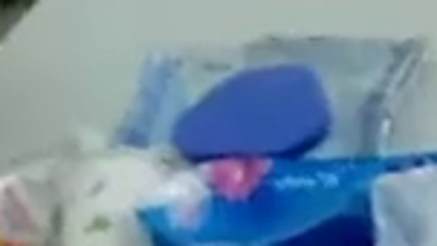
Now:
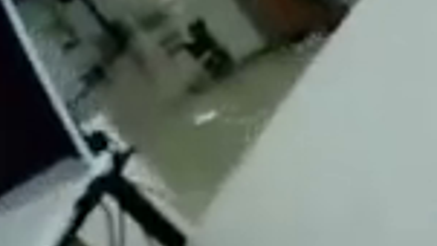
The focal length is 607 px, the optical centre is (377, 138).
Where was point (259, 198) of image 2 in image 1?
[14, 67]
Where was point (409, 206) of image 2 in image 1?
[125, 52]
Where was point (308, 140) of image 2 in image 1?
[59, 17]
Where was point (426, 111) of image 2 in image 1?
out of view
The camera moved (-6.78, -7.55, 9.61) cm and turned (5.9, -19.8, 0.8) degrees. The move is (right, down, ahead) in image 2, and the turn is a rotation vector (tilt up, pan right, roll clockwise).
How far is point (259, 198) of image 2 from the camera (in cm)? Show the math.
Same point in image 1: (14, 67)
Lens distortion: too large to triangulate
Estimated depth ≈ 66.4 cm
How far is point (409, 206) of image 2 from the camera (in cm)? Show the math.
Same point in image 1: (125, 52)
Lens distortion: too large to triangulate
Estimated depth ≈ 48.6 cm
